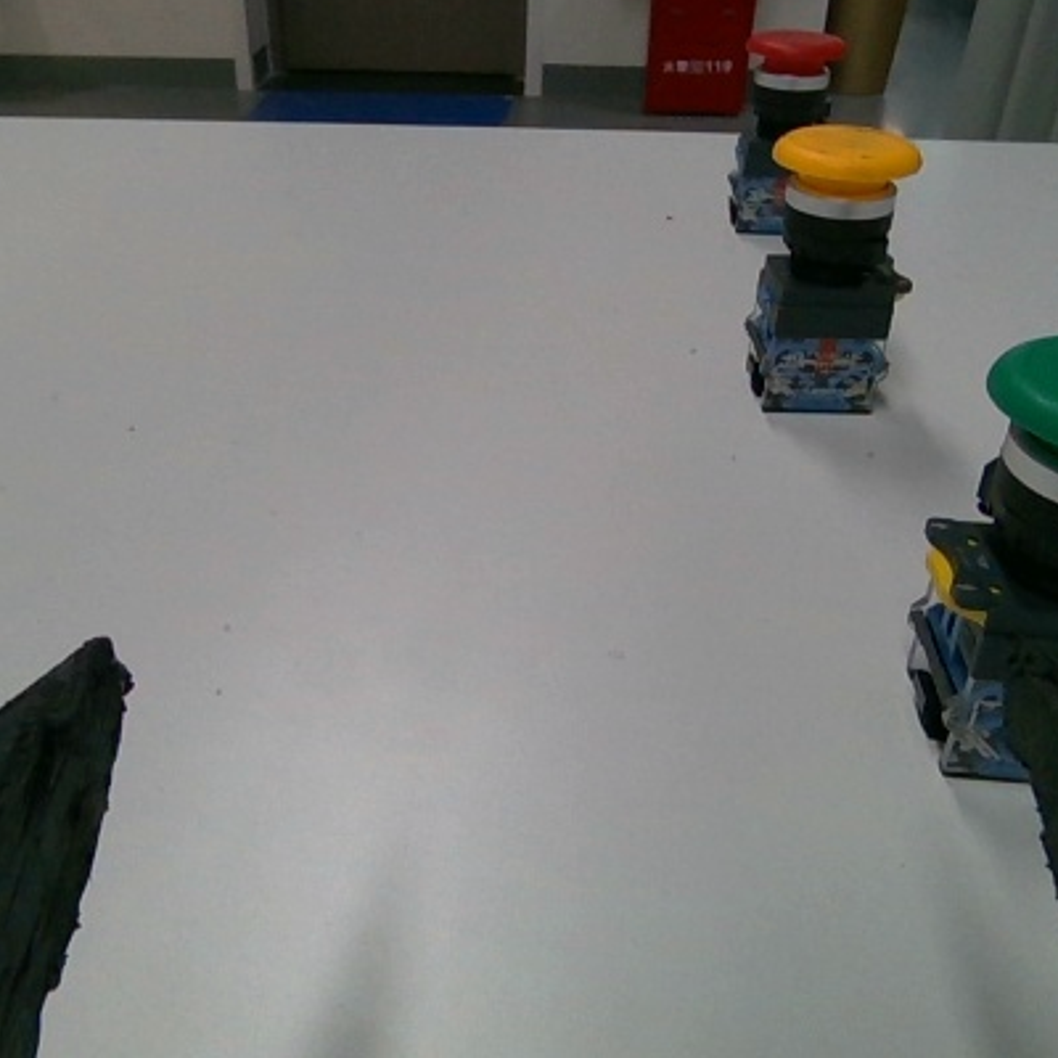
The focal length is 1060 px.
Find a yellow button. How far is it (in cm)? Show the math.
Pixel: (845, 160)
Endpoints: (776, 161), (921, 161)
Size in pixels = 921 - 776 = 145 px
True size ≈ 3.7 cm
Distance = focal length · true size / size in pixels = 1060 · 3.7 / 145 = 27.0 cm
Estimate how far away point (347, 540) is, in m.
0.264
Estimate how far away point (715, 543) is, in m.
0.263
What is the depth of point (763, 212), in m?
0.432
